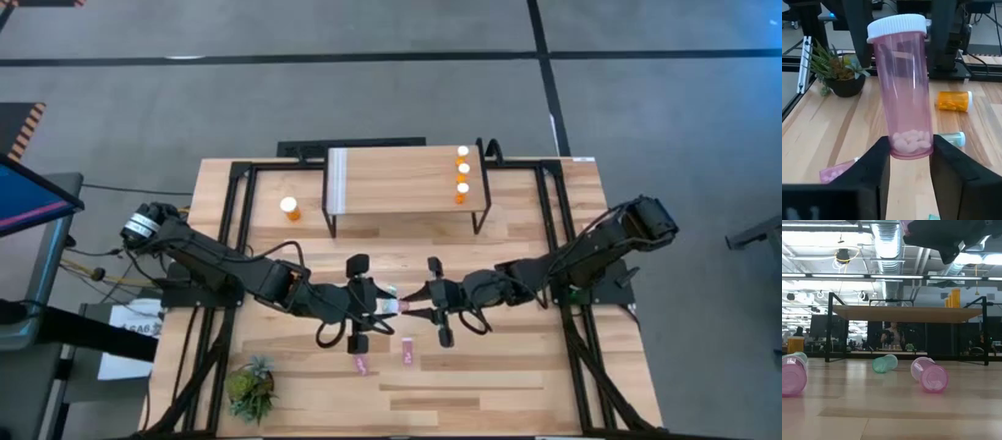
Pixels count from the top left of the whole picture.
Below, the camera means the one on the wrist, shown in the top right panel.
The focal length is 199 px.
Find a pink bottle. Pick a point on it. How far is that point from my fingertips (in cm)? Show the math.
Where the fingertips would meet: at (907, 145), depth ~ 10.9 cm
Pink bottle: at (903, 92), depth ~ 9.1 cm
Forward = object depth - fingertip depth = 9.1 - 10.9 = -1.8 cm
Right of the fingertips ~ -0.3 cm
Down from the fingertips ~ -2.8 cm
Distance = sqrt(forward**2 + right**2 + down**2) = sqrt((-1.8)**2 + (-0.3)**2 + (-2.8)**2) = 3.3 cm
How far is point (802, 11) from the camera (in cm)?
48.1
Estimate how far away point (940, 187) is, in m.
0.082
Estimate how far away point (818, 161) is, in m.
0.332
